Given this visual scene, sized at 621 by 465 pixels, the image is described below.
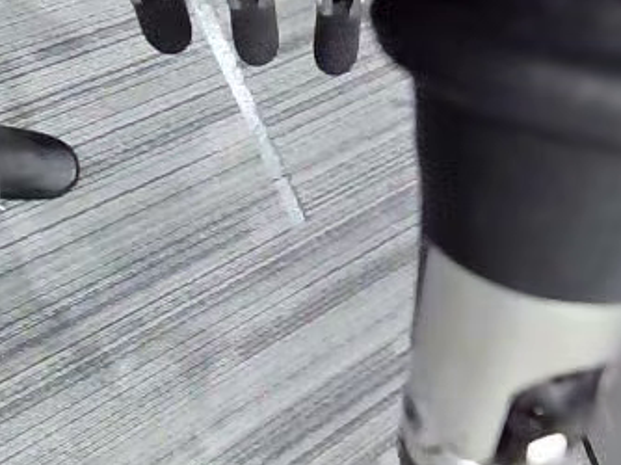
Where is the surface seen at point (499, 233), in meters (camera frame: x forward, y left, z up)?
(0.062, -0.020, 0.000)

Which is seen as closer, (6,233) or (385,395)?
(6,233)

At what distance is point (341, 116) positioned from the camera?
702 mm

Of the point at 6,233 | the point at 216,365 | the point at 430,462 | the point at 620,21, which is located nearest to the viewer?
the point at 620,21

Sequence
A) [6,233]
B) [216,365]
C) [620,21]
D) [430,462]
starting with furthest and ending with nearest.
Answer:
[216,365]
[6,233]
[430,462]
[620,21]

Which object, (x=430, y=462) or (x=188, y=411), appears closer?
(x=430, y=462)

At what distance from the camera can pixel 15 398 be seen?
561 millimetres

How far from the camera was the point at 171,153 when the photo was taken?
2.010 ft

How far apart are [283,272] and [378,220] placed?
0.481 ft

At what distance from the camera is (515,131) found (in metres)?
0.054

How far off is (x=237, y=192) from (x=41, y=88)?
0.230 metres

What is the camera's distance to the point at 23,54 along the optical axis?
542 millimetres

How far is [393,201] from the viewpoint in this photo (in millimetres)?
741

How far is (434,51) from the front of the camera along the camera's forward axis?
0.054 metres

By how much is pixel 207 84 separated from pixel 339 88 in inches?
6.72

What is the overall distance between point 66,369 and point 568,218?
1.994ft

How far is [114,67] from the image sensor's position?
1.900 ft

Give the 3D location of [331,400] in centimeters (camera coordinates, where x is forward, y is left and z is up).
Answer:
(70.9, -2.5, -20.7)

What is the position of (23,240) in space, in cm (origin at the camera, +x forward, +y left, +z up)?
(55.6, 28.8, -0.8)

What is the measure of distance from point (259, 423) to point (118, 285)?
0.764ft

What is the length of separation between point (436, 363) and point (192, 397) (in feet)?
1.975

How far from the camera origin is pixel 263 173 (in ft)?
2.167

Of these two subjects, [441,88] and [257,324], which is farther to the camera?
[257,324]
